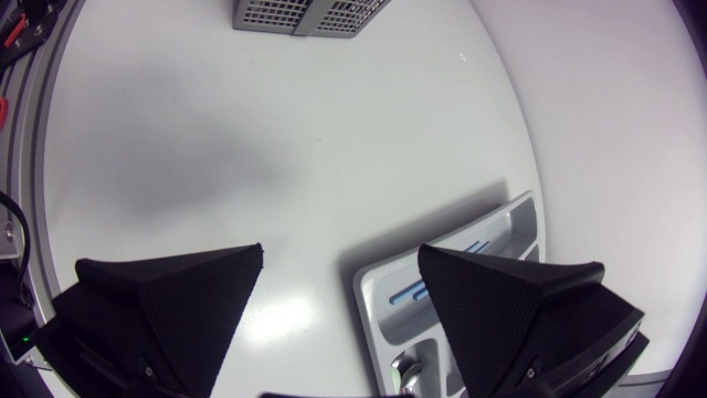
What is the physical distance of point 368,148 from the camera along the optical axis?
0.250 metres

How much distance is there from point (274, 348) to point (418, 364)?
15.9 centimetres

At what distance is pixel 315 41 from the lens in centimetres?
24.1

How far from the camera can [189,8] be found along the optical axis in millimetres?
174

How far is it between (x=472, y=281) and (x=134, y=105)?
0.245 metres

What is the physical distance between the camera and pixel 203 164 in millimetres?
173

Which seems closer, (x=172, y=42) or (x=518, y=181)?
(x=172, y=42)

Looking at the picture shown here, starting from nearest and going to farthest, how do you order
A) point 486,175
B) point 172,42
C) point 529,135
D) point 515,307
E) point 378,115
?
point 515,307
point 172,42
point 378,115
point 486,175
point 529,135

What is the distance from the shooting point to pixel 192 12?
0.176 m

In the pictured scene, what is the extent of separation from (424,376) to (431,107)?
345mm

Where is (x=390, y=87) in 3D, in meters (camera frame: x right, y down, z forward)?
(0.057, -0.118, 0.282)

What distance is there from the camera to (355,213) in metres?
0.231

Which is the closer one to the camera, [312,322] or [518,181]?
[312,322]

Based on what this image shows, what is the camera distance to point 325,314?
20.0 cm

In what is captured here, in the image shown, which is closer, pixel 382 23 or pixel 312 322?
pixel 312 322

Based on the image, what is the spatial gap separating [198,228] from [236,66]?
14.4 cm

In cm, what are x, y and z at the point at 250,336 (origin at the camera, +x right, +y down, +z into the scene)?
(-7.5, 12.1, 16.6)

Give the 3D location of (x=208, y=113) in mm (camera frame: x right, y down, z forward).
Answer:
(-110, -60, 179)

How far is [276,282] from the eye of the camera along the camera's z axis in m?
0.185

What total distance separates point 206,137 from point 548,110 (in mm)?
731

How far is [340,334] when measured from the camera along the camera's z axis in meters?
0.203

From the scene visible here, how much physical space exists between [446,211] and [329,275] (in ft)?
0.566

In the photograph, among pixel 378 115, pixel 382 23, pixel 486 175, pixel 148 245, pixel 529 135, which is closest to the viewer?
pixel 148 245
